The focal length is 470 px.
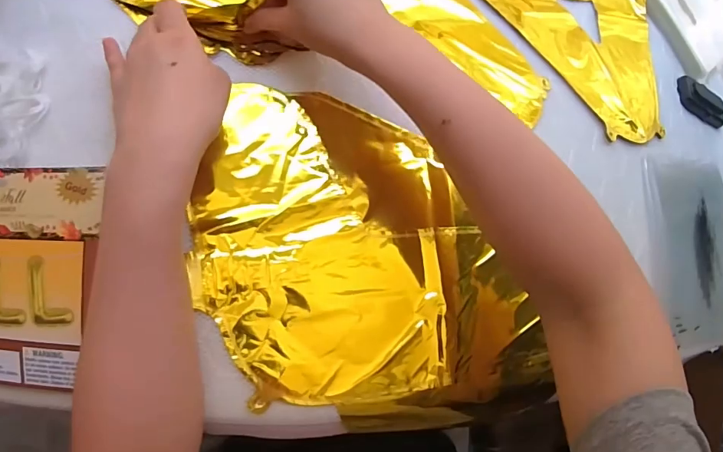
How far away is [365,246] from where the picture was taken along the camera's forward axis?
0.361m

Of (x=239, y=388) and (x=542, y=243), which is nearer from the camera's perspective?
(x=542, y=243)

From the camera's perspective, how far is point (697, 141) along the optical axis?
0.526 metres

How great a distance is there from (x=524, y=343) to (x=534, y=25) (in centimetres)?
33.0

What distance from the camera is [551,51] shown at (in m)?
0.460

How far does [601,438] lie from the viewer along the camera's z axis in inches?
8.82

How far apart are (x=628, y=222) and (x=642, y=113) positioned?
0.471 ft

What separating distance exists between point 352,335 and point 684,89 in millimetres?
563

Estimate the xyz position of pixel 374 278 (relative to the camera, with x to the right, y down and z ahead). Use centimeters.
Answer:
(1.0, 4.0, 35.8)

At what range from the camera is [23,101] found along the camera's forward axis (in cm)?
29.5

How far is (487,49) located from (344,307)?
0.934ft

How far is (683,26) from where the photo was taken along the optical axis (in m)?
0.531

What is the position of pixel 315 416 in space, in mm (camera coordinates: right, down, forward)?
(-31, 141, 330)

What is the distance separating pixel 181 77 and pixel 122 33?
14.3cm

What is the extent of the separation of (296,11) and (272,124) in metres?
0.092

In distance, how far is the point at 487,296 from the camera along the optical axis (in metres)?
0.380

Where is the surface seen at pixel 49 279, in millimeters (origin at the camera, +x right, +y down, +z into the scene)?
(-216, 39, 276)

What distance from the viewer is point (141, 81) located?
258 millimetres

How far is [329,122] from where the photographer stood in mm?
422
